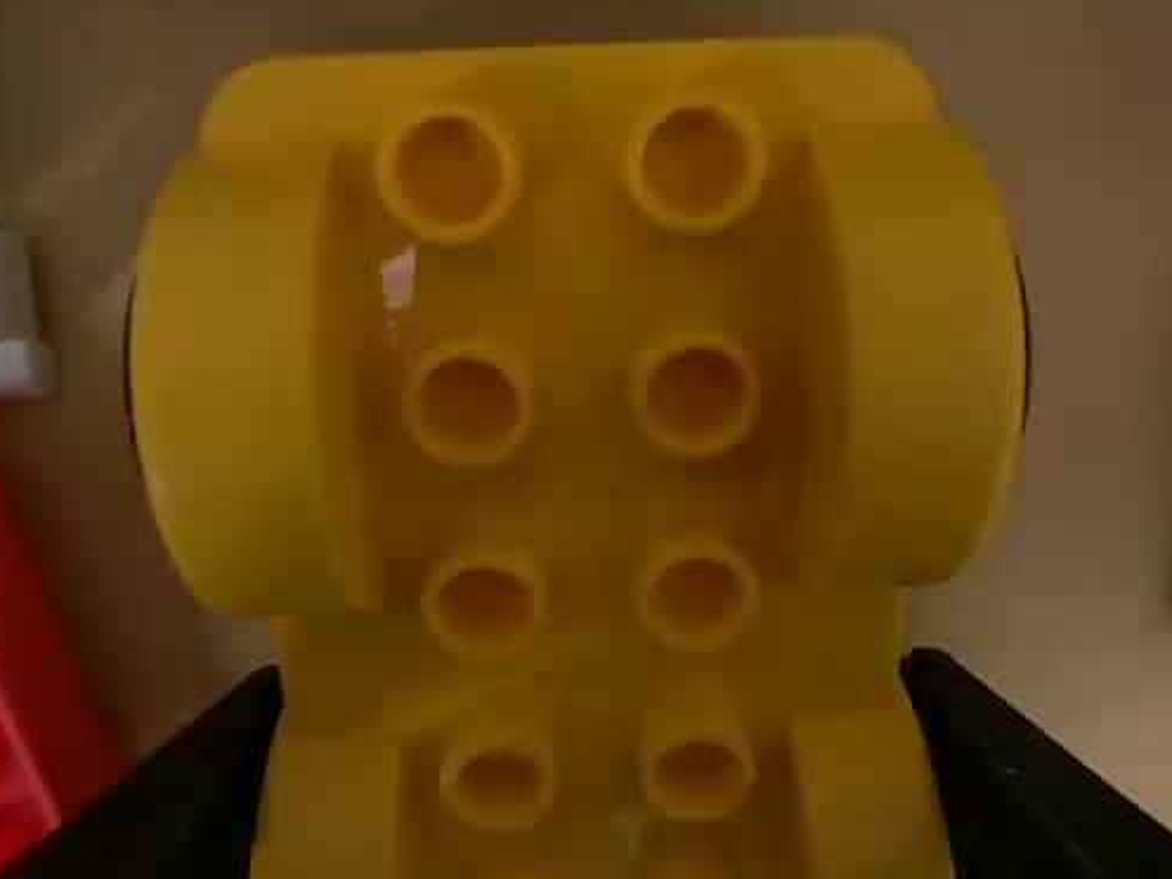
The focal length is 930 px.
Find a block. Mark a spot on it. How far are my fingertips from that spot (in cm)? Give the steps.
Where the fingertips would meet: at (596, 712), depth: about 9.5 cm
Block: at (573, 346), depth: about 6.2 cm
Forward = object depth - fingertip depth = 6.2 - 9.5 = -3.3 cm
Right of the fingertips: about -0.2 cm
Down from the fingertips: about -3.7 cm
Total distance = sqrt(forward^2 + right^2 + down^2) = sqrt((-3.3)^2 + (-0.2)^2 + (-3.7)^2) = 5.0 cm
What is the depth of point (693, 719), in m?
0.068
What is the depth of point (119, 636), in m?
0.097
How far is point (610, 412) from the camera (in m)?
0.063
